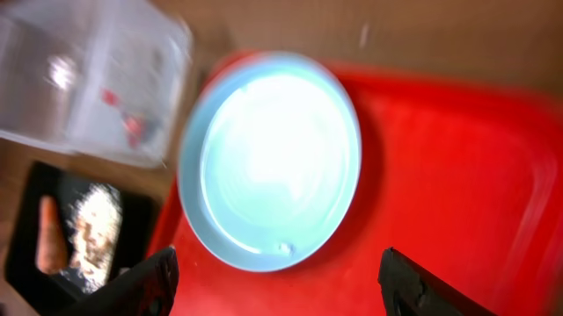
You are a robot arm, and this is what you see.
Operator: Would the carrot have to move rightward in the picture to reach its centre?
[1] no
[2] yes
Robot: [2] yes
Operator: Which way should the gripper drift, left or right, to steer clear of the carrot?
[1] left
[2] right
Robot: [2] right
